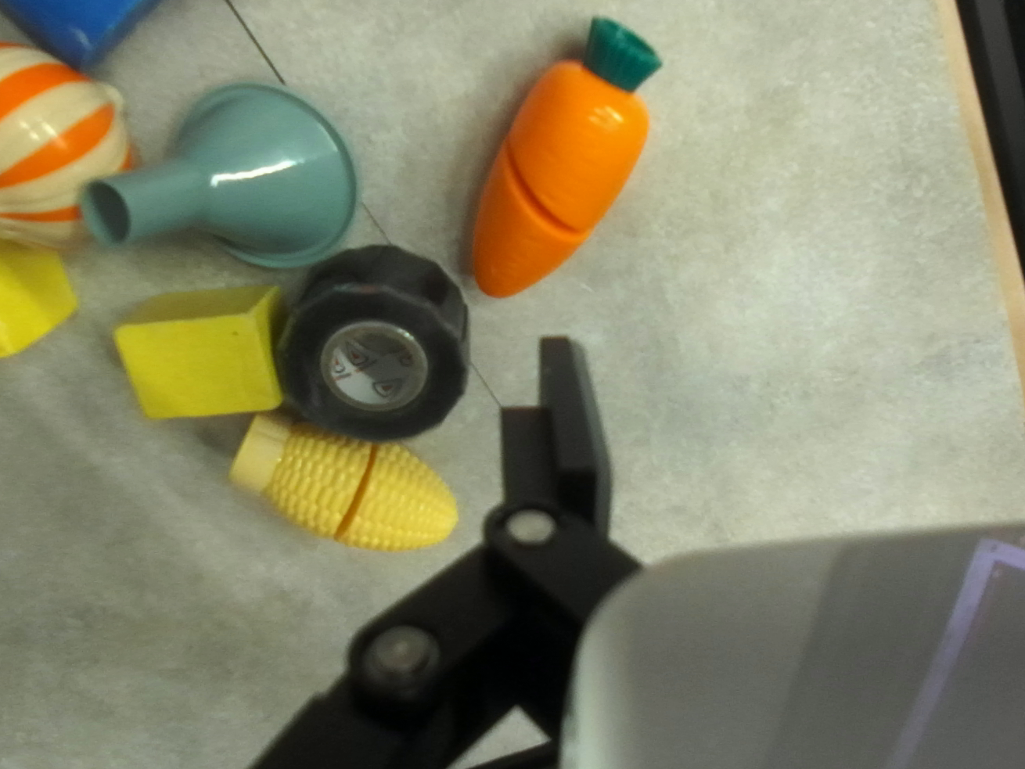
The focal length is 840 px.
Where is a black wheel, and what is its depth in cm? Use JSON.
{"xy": [375, 345], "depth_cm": 24.5}
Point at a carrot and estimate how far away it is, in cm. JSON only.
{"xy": [562, 167], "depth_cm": 21.5}
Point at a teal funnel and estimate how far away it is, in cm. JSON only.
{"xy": [253, 176], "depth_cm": 21.9}
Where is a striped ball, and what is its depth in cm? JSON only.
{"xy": [18, 143], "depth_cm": 19.2}
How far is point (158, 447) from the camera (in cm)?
29.7
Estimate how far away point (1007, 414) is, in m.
0.299
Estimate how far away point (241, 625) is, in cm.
34.5
